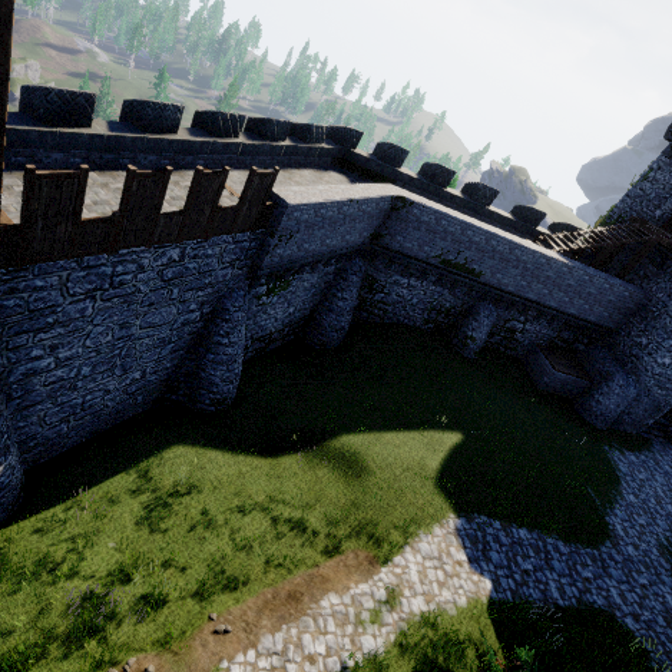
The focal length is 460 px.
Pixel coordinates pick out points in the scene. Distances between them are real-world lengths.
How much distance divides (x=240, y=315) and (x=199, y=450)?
506cm

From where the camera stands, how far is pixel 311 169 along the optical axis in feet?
69.5

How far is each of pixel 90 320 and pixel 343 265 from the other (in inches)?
521

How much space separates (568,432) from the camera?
83.3ft

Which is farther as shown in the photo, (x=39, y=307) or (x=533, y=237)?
(x=533, y=237)

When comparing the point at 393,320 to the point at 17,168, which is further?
the point at 393,320

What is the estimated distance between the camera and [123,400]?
15.4 meters

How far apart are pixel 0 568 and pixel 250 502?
694 centimetres

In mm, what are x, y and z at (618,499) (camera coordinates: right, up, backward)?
(12722, -7328, -22667)

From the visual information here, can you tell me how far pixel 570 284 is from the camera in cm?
2565

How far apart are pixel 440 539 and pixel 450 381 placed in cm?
965

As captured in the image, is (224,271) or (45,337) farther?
(224,271)

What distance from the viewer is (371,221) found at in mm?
20272

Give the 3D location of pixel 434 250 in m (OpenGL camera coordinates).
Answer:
(4.78, 4.32, -22.90)

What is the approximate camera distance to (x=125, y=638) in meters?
10.5

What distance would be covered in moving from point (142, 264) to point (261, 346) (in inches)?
413

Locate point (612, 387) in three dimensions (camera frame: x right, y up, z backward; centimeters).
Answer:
(1517, -272, -2713)

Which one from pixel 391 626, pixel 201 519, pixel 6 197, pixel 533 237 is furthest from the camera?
pixel 533 237

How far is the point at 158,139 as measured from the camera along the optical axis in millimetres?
13451

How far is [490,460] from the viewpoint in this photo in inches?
805

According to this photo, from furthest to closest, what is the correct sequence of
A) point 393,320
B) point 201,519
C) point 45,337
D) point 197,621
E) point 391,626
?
point 393,320
point 201,519
point 391,626
point 197,621
point 45,337

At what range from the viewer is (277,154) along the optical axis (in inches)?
734

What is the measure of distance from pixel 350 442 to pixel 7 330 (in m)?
12.7
